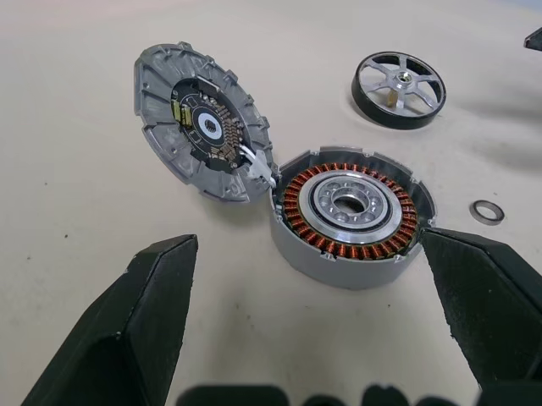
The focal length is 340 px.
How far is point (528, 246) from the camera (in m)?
0.197
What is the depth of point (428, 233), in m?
0.105
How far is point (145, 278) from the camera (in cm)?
7.1
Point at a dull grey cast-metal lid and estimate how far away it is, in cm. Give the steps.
Pixel: (206, 128)
Edges: (147, 48), (257, 198)
Apparent size = sqrt((257 - 147)^2 + (198 - 48)^2) = 186 px
Real size: about 7.9 cm
Distance = focal length * real size / apparent size = 340 * 7.9 / 186 = 14.4 cm
